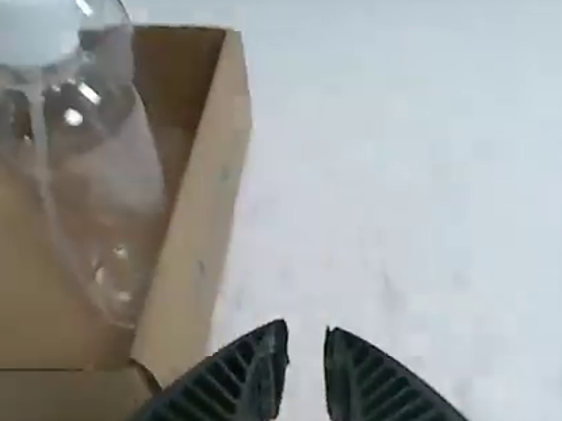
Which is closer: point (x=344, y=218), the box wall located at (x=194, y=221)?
The box wall located at (x=194, y=221).
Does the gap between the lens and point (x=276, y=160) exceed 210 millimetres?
Yes.
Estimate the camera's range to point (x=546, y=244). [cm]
~24.2 centimetres.
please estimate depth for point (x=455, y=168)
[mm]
~274 millimetres.
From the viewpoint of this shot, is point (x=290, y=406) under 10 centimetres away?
No.
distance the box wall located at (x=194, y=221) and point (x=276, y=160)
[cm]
~8.2 centimetres.
